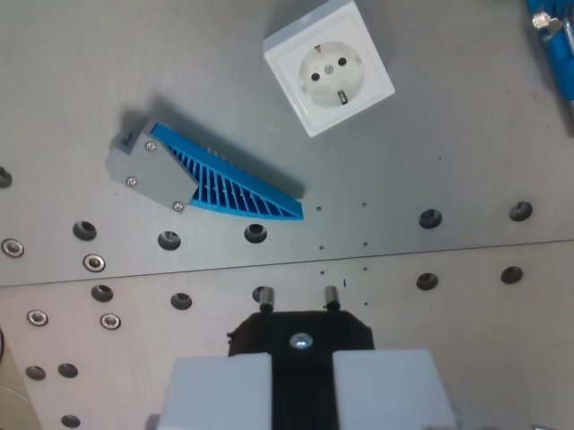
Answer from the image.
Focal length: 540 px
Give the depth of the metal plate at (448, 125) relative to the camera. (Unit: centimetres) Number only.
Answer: 40.0
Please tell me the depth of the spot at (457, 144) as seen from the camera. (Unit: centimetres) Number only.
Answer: 40.7
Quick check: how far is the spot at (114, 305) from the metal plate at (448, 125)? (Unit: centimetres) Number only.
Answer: 30.9
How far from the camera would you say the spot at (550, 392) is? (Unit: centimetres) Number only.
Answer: 52.7
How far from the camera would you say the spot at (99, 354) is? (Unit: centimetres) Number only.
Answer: 49.4
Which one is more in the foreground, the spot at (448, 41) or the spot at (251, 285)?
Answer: spot at (448, 41)
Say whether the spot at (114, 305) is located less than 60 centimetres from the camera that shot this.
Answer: yes
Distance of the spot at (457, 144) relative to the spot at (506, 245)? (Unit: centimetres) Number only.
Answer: 10.3
